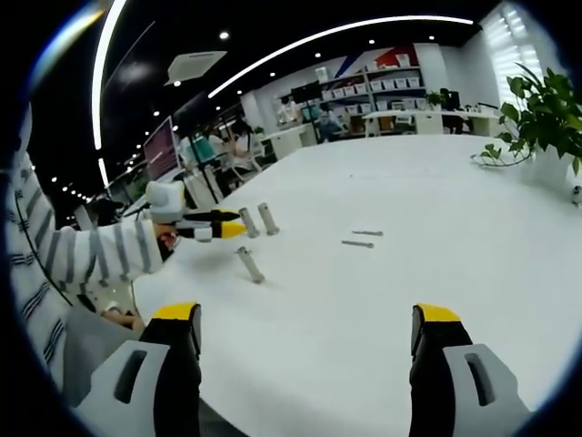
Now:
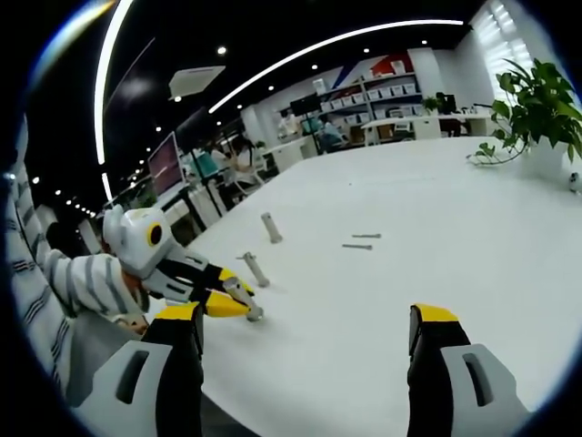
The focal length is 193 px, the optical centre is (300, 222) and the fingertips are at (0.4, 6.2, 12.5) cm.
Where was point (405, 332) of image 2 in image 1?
[407, 332]
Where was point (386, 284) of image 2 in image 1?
[387, 286]
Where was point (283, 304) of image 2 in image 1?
[278, 301]
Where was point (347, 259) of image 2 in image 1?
[346, 256]
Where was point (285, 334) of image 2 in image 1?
[279, 332]
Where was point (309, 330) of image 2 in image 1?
[306, 330]
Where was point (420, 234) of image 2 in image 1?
[422, 234]
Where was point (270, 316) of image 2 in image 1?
[265, 313]
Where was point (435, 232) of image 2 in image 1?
[437, 233]
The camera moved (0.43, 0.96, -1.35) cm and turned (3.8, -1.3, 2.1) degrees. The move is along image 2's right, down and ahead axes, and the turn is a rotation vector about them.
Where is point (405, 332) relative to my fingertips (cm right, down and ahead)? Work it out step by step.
Same point in image 1: (407, 332)
Lens distortion: too large to triangulate
Depth by eye: about 15.1 cm
Right of the camera: about 10.6 cm
Down from the camera: about 11.2 cm
From the fingertips = (right, down, depth) - fingertips = (10.6, 11.2, 15.1) - (0.4, 6.2, 12.5) = (10.2, 5.0, 2.6) cm
If I closed now, would that point be between the fingertips? no
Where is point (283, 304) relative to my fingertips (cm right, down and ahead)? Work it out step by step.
Same point in image 1: (278, 301)
Lens distortion: small
With the camera's turn undone = (278, 301) rotated by (-3.8, 1.3, -2.1) degrees = (285, 317)
Disparity in y = 317 - 304 = 13 px
Pixels from centre = 317 - 222 = 95 px
Depth = (focal length * move down - pixels from centre * move ahead) / disparity = (193 * 0.96 - 95 * (-1.35)) / 13 = (185.28 - (-128.25)) / 13 = 313.53 / 13 = 24.1 cm
Right of the camera: about -2.3 cm
Down from the camera: about 11.0 cm
From the fingertips = (right, down, depth) - fingertips = (-2.3, 11.0, 24.1) - (0.4, 6.2, 12.5) = (-2.7, 4.8, 11.6) cm
If I closed now, would that point be between the fingertips? no
